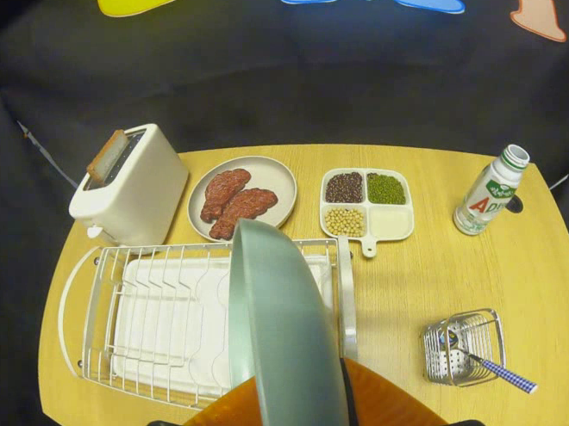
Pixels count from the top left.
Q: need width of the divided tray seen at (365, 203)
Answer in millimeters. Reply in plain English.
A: The divided tray seen at (365, 203) has a width of 161 mm.
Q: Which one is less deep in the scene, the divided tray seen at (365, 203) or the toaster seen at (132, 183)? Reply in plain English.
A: Weighing the divided tray seen at (365, 203) against the toaster seen at (132, 183) for camera distance, the nearer is the toaster.
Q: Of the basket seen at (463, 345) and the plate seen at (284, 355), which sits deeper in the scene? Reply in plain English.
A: Seen from the camera, of the basket seen at (463, 345) and the plate seen at (284, 355) the further one is the basket.
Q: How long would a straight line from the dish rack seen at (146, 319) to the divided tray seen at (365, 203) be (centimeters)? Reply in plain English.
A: The distance from the dish rack seen at (146, 319) to the divided tray seen at (365, 203) is 42.5 cm.
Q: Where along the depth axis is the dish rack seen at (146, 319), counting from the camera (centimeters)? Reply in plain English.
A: The dish rack seen at (146, 319) is at a depth of 38.2 cm.
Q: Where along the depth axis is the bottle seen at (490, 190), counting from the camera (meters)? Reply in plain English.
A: The bottle seen at (490, 190) lies at roughly 0.338 m from the camera.
